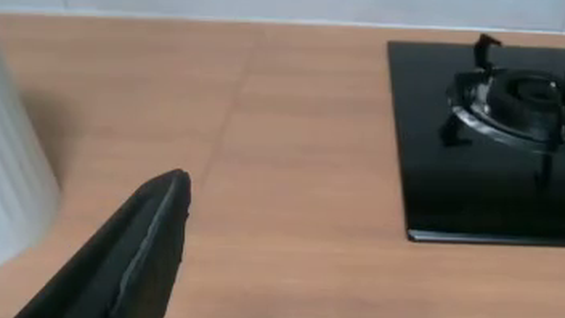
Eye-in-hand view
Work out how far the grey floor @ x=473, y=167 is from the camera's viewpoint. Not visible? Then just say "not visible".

not visible

How far does the camera sit from the spot at pixel x=186, y=50?

30.0 inches

Out of the spot at pixel x=77, y=16 and the spot at pixel x=292, y=111, which is closer in?

the spot at pixel x=292, y=111

Does this frame include the black hob? Yes or no?

yes

